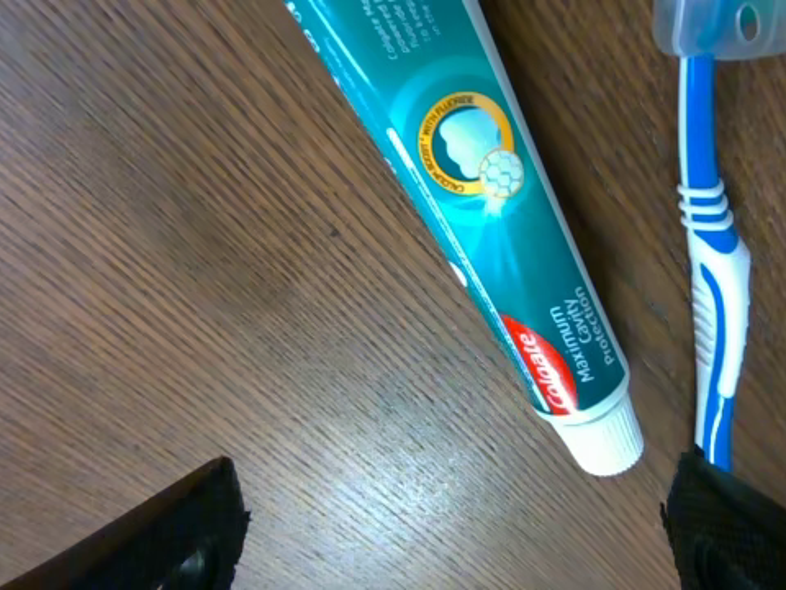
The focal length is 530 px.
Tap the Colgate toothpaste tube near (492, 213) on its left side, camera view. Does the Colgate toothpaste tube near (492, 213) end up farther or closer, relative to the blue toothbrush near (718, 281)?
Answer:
Closer.
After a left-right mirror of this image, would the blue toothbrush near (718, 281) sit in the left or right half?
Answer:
Left.
